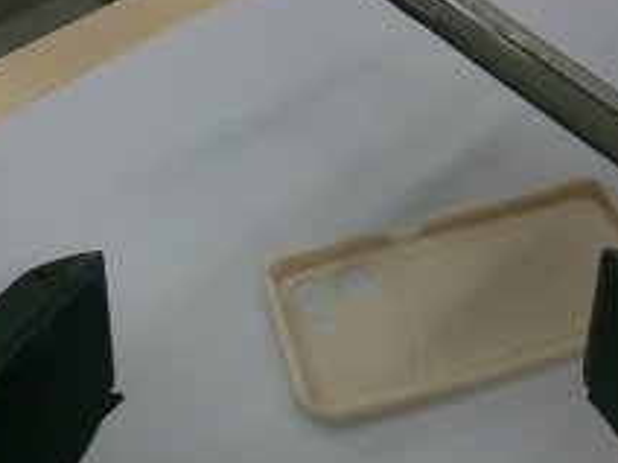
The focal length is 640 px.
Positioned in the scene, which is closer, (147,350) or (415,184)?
(147,350)

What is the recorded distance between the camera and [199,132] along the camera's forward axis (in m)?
0.362

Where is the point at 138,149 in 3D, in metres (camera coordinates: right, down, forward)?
(-0.096, -0.046, 0.356)

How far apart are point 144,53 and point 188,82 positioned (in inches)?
1.86

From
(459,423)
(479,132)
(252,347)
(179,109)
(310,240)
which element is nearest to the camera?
(459,423)

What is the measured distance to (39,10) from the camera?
1.749 m

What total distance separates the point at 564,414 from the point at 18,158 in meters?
0.310

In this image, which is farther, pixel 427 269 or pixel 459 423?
pixel 427 269

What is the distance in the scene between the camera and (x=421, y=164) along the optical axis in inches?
13.15

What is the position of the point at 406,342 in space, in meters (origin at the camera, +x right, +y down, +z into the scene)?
(0.041, 0.047, 0.267)

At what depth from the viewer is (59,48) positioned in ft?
1.530

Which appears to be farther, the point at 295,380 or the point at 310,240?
the point at 310,240

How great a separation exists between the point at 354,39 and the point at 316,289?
0.195 m

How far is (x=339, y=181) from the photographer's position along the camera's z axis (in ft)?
1.082

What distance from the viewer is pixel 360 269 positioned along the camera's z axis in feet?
0.960

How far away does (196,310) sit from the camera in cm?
28.5

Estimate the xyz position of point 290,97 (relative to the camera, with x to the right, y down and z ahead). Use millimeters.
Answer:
(-11, -79, 376)

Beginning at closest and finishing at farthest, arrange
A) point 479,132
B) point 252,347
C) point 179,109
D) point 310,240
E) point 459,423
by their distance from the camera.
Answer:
1. point 459,423
2. point 252,347
3. point 310,240
4. point 479,132
5. point 179,109

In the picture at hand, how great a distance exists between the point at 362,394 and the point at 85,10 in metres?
1.740

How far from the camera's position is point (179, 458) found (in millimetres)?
242

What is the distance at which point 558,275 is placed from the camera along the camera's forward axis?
28.3 cm

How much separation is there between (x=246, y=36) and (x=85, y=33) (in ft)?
0.457

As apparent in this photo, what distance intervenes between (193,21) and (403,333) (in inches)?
10.92
